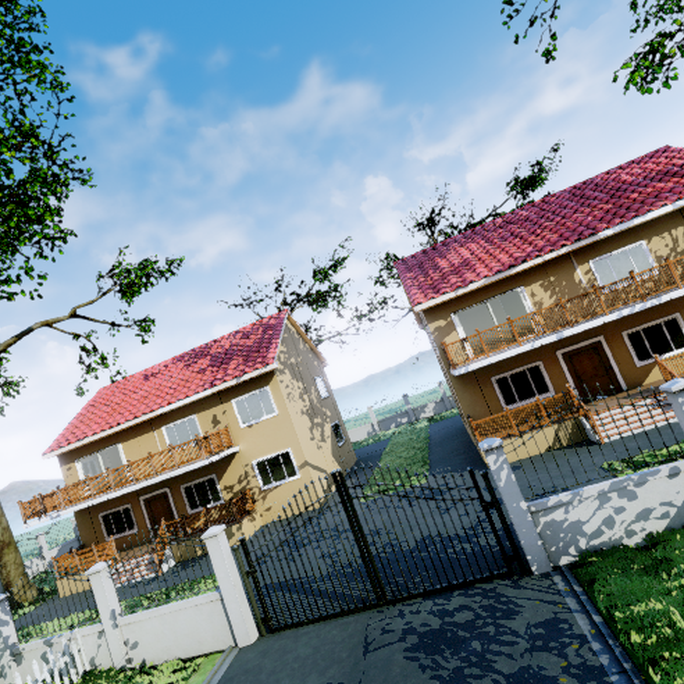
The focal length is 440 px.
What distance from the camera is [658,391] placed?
15.9 m

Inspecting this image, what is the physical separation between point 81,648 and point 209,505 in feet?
34.2

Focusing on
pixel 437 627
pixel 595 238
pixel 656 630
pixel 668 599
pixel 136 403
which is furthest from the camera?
pixel 136 403

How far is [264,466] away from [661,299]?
53.6 feet

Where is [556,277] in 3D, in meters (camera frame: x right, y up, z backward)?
(8.43, 2.53, -18.41)

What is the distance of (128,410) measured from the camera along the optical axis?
21.9 metres

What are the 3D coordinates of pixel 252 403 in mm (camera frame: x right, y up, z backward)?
(-4274, -2937, -20555)

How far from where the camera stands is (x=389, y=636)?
8.05m

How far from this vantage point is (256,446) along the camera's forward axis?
20.4 m

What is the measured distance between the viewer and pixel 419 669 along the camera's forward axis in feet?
22.7

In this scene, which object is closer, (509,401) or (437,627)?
(437,627)

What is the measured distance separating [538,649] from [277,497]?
1501 centimetres

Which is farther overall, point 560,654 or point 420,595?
point 420,595

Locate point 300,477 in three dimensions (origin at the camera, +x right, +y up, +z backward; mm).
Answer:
(-1926, -6163, -19952)

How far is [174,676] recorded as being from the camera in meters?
9.07

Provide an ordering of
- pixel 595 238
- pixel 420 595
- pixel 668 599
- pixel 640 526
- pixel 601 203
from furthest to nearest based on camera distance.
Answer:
pixel 601 203
pixel 595 238
pixel 420 595
pixel 640 526
pixel 668 599

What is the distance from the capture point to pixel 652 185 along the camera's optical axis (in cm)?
1896

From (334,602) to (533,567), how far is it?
14.5 ft

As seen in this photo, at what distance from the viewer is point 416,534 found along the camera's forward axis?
12.6 metres

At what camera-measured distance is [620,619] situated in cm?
639

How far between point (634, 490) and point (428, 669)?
4872mm

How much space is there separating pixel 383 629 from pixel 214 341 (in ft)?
67.1

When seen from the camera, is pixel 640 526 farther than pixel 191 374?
No
